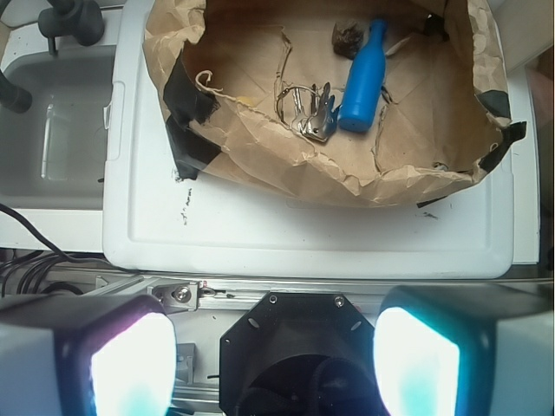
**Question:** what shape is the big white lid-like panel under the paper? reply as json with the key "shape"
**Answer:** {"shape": "rectangle with rounded corners"}

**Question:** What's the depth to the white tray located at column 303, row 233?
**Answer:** 27.6 centimetres, roughly.

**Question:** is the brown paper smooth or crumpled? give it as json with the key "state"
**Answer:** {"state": "crumpled"}

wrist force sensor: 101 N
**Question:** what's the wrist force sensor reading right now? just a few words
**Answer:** 101 N

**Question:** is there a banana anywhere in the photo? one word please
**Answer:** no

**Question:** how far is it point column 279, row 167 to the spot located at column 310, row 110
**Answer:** Best guess: 13.7 centimetres.

